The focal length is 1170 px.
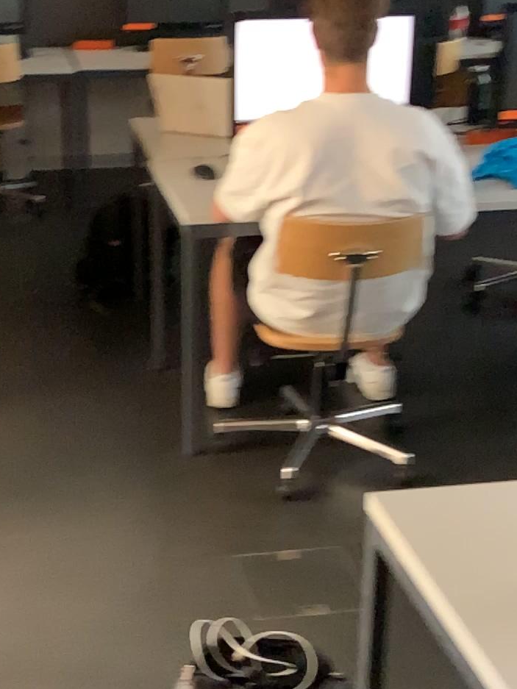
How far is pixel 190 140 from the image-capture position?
15.2ft

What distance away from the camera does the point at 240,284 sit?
3.61 metres

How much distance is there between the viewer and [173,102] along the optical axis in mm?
4884

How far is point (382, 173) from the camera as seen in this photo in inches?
111

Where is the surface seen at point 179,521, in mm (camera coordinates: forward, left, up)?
(3030, 206, -457)

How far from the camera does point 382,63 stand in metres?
3.09

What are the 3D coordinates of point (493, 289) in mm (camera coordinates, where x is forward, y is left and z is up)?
(4698, -925, 216)

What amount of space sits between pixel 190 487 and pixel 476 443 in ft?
2.80

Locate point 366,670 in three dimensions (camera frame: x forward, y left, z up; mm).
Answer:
(1799, -164, -496)

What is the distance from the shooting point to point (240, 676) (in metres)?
1.85

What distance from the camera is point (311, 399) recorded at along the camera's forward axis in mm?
3553

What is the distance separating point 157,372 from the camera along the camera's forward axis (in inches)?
156

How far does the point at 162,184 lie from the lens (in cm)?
451
